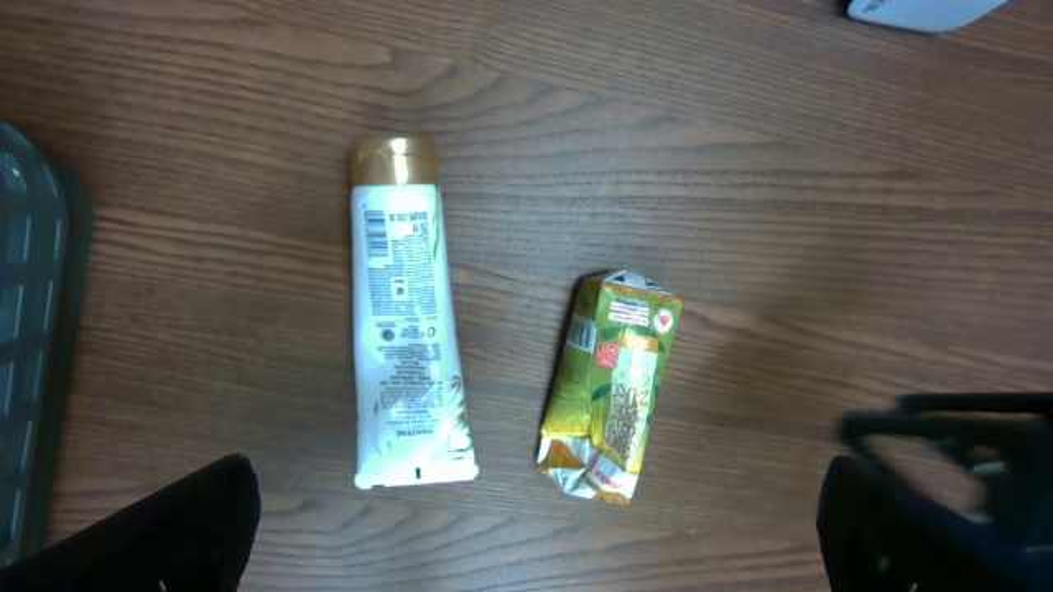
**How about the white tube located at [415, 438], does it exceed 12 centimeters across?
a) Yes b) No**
b)

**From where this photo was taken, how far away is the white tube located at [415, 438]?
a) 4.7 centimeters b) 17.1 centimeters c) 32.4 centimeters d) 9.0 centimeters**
c)

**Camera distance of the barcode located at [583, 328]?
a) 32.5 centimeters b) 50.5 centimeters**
a)

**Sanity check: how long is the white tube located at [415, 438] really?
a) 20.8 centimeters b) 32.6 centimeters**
a)

